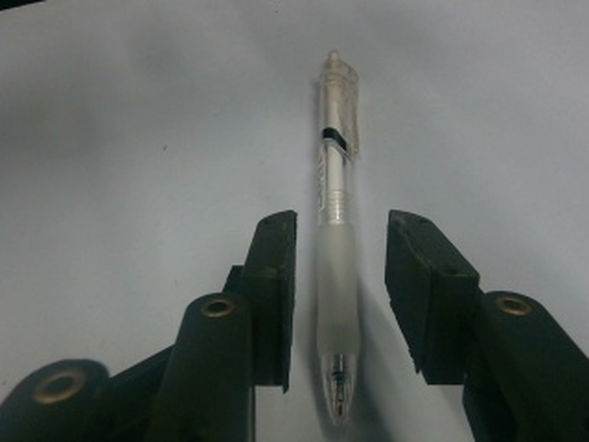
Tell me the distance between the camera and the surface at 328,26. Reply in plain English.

The distance between the lens and the surface at 328,26 is 20.0 cm.

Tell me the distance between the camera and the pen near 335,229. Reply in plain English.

The distance between the lens and the pen near 335,229 is 12.5 cm.

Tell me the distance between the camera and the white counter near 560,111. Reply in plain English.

The distance between the lens and the white counter near 560,111 is 15.7 cm.

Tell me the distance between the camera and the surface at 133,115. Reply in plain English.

The distance between the lens and the surface at 133,115 is 17.3 cm.

